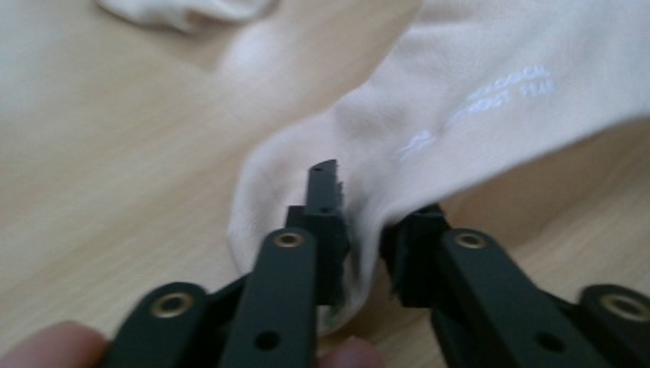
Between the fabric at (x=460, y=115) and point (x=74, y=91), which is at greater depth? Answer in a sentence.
When the fabric at (x=460, y=115) and point (x=74, y=91) are compared by camera distance, the farther is point (x=74, y=91).

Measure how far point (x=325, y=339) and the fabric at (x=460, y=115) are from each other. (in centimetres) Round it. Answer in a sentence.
Between point (x=325, y=339) and the fabric at (x=460, y=115), the distance is 7 cm.

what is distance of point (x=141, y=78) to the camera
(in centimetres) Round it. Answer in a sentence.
Seen from the camera, point (x=141, y=78) lies at a depth of 16 cm.

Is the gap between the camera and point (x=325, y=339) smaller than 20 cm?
Yes.

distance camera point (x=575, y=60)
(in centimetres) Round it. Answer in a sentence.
Point (x=575, y=60) has a depth from the camera of 9 cm.

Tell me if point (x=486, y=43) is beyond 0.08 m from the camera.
Yes.

